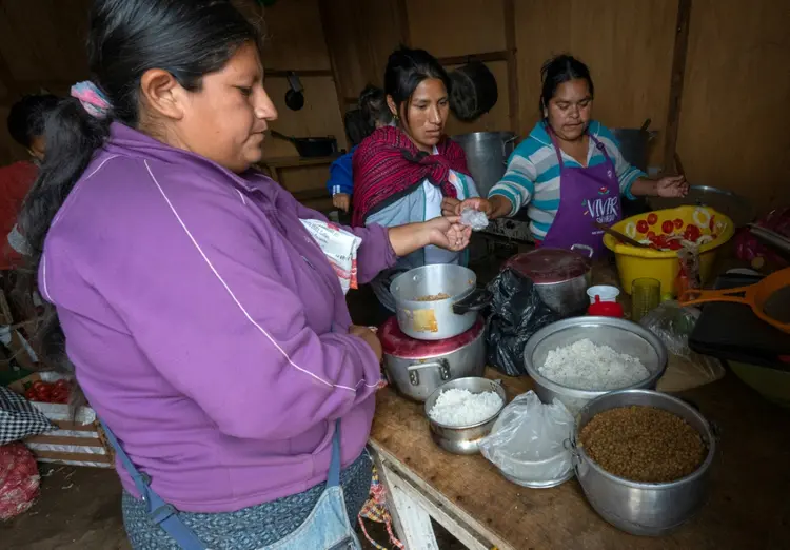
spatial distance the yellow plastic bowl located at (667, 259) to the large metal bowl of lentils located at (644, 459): 0.92 m
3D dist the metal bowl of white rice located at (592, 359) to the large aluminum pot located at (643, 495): 0.49 m
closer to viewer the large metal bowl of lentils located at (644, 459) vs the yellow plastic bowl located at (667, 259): the large metal bowl of lentils
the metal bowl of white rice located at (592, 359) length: 0.40 m
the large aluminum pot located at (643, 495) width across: 0.31 m
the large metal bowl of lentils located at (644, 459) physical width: 0.32 m
